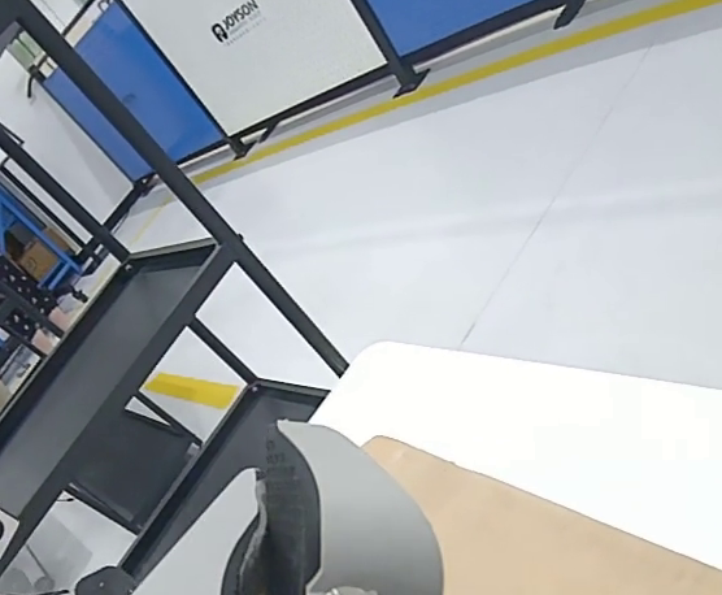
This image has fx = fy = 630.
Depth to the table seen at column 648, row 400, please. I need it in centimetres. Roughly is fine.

Approximately 47 cm.

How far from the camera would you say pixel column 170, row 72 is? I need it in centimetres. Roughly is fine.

Approximately 308 cm.

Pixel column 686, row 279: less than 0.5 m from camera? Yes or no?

No.

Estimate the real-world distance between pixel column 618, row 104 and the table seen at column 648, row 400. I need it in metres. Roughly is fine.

Approximately 1.48 m.

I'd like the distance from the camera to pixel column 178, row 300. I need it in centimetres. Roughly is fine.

Approximately 77 cm.

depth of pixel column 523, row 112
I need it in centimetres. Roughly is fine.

Approximately 201 cm.

